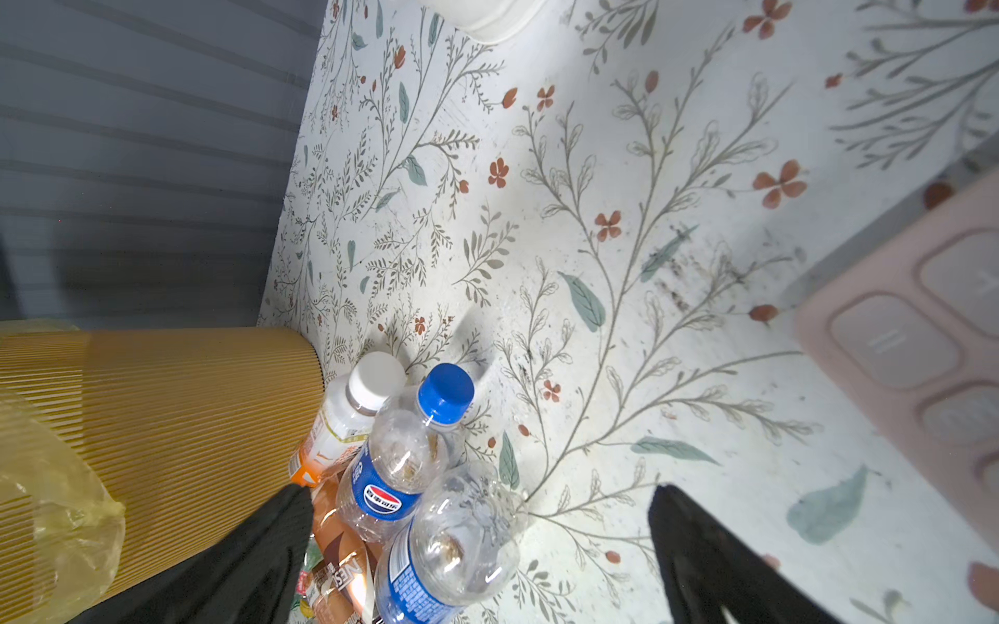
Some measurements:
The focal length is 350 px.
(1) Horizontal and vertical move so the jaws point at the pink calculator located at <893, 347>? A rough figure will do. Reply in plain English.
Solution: To line the gripper up with the pink calculator located at <893, 347>, it should move 11 cm to the right and 4 cm up.
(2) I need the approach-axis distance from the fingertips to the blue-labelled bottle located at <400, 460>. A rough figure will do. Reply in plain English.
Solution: The along-axis distance from the fingertips to the blue-labelled bottle located at <400, 460> works out to 9 cm.
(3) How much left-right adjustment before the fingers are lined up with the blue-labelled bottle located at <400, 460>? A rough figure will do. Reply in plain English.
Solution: Taken left-right from the claw, the blue-labelled bottle located at <400, 460> is located 5 cm to the left.
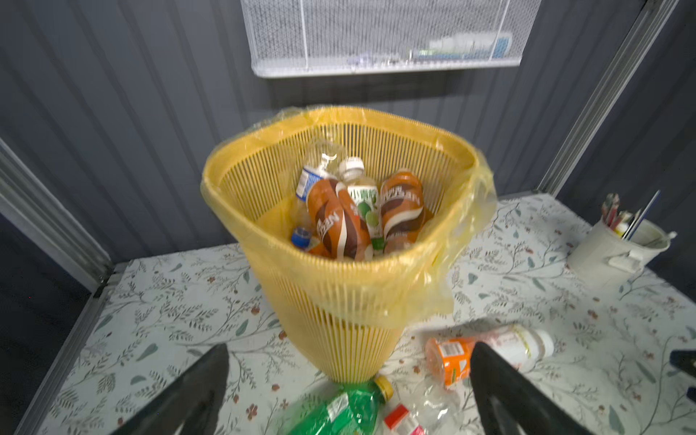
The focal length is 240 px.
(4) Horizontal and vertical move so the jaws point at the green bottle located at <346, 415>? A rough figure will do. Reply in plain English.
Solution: To line the gripper up with the green bottle located at <346, 415>, it should move 0 cm to the right and 27 cm down.
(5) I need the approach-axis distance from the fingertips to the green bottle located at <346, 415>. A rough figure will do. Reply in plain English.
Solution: The along-axis distance from the fingertips to the green bottle located at <346, 415> works out to 12 cm.
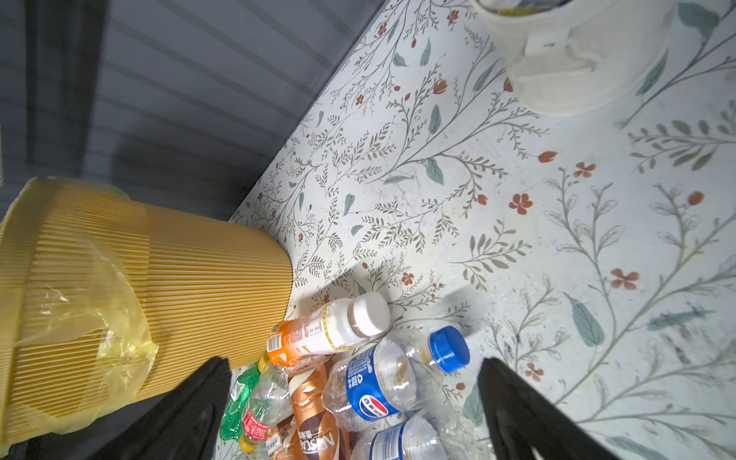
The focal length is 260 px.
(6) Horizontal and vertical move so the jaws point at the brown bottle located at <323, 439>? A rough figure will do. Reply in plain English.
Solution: To line the gripper up with the brown bottle located at <323, 439>, it should move 3 cm to the left and 23 cm down.
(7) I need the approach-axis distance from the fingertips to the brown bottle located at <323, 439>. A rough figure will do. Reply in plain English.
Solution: The along-axis distance from the fingertips to the brown bottle located at <323, 439> works out to 9 cm.
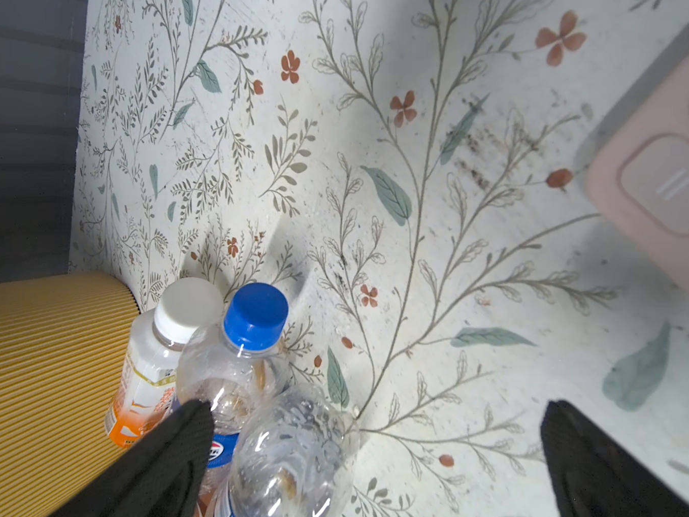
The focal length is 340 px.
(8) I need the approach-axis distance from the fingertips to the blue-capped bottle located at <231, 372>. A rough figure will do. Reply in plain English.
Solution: The along-axis distance from the fingertips to the blue-capped bottle located at <231, 372> works out to 7 cm.
